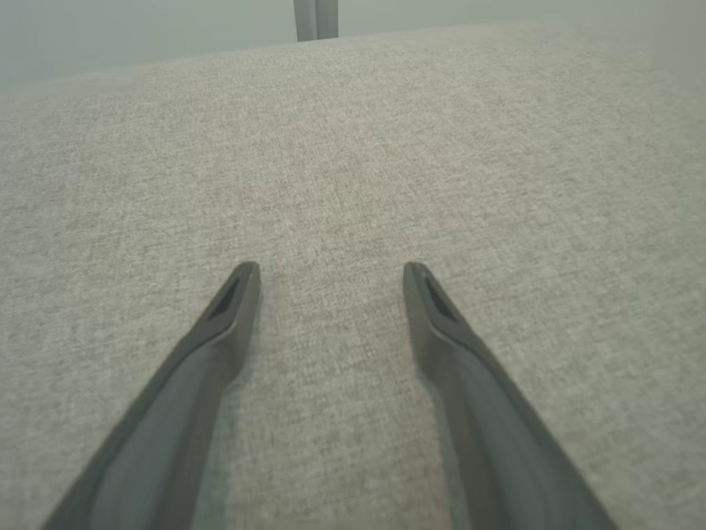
* **more distant of the spot at (x=249, y=361) / the spot at (x=487, y=174):** The spot at (x=487, y=174)
* **the spot at (x=405, y=140) distance to camera:** 6.1 inches
* **measured distance the spot at (x=561, y=410) to the spot at (x=173, y=110):** 8.0 inches
* **the spot at (x=55, y=341) vs the spot at (x=484, y=73) nearer:** The spot at (x=55, y=341)
* **larger camera distance the spot at (x=561, y=410) or the spot at (x=173, y=110):** The spot at (x=173, y=110)
* **the spot at (x=487, y=174) distance from the spot at (x=405, y=140):** 1.5 inches
* **the spot at (x=249, y=361) / the spot at (x=55, y=341) distance:** 2.2 inches
